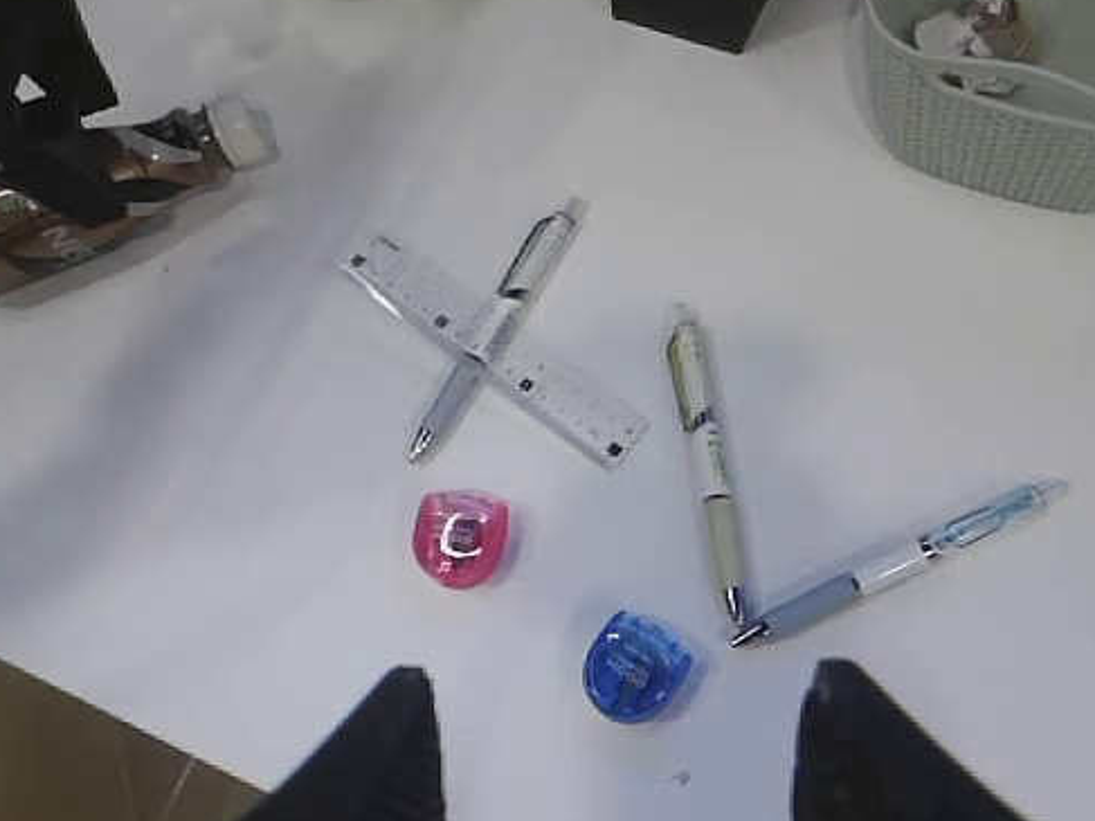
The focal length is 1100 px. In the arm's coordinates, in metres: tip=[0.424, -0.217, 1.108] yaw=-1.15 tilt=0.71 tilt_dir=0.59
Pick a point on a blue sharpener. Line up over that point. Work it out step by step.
Blue sharpener: pixel (639, 666)
Spot straight below the gripper: (714, 743)
Error right in the image ≈ -0.028 m
Error up in the image ≈ 0.029 m
Image right, in the arm's axes = (cos(yaw), sin(yaw)) = (cos(-1.15), sin(-1.15)) = (0.408, -0.913)
Image up, in the arm's axes = (-sin(yaw), cos(yaw)) = (0.913, 0.408)
Move = error right * image right + error up * image up = -0.028 * (0.408, -0.913) + 0.029 * (0.913, 0.408) = (0.015, 0.037) m
Goal = tip + move = (0.424, -0.217) + (0.015, 0.037) = (0.439, -0.180) m
Distance to move = sqrt(0.015^2 + 0.037^2) = 0.040 m
Already lined up (within 0.02 m)? 0.040 >= 0.02, so no
